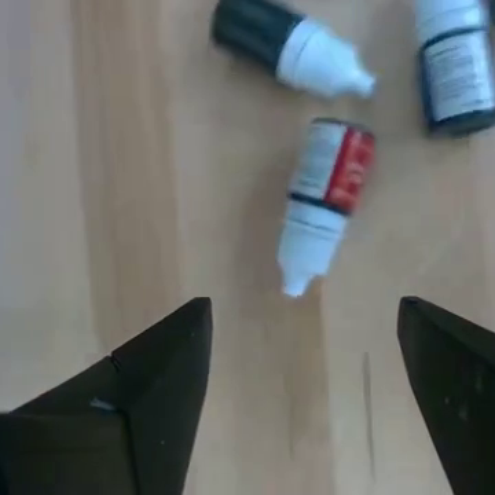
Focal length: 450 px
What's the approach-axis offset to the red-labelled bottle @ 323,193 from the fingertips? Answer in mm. 18 mm
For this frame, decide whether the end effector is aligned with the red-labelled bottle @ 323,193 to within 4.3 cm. yes
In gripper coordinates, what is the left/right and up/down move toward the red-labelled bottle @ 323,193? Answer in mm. right 2 mm, up 28 mm
